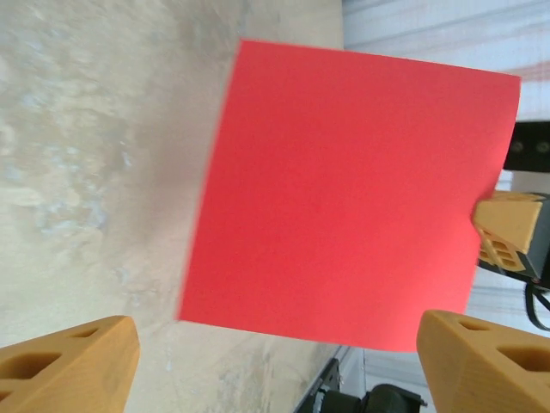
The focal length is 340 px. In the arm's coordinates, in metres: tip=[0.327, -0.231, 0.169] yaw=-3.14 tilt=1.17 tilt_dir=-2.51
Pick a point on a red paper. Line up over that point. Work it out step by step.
Red paper: pixel (354, 163)
Spot straight below the gripper: (2, 288)
Gap right in the image ~ 0.113 m
Gap up in the image ~ 0.072 m
Image right, in the arm's axes = (cos(yaw), sin(yaw)) = (cos(-3.14), sin(-3.14)) = (-1.000, -0.002)
Image up, in the arm's axes = (-sin(yaw), cos(yaw)) = (0.002, -1.000)
Move = gap right * image right + gap up * image up = 0.113 * (-1.000, -0.002) + 0.072 * (0.002, -1.000) = (-0.113, -0.072) m
New position = tip + move = (0.327, -0.231) + (-0.113, -0.072) = (0.214, -0.303) m
Distance to move = sqrt((-0.113)**2 + (-0.072)**2) = 0.134 m
Lined up before moving (within 0.02 m)? 0.134 >= 0.02, so no
